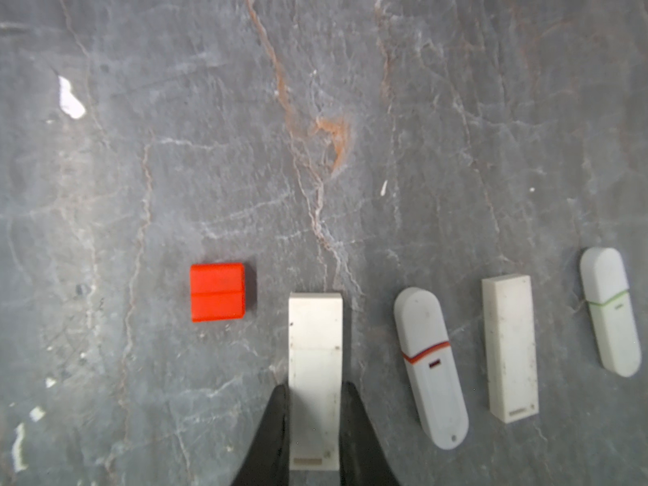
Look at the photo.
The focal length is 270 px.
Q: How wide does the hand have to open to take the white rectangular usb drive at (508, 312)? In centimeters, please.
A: 2.0 centimeters
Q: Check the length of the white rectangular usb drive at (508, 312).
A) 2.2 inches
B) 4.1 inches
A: A
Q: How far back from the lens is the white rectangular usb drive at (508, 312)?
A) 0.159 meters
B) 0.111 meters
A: B
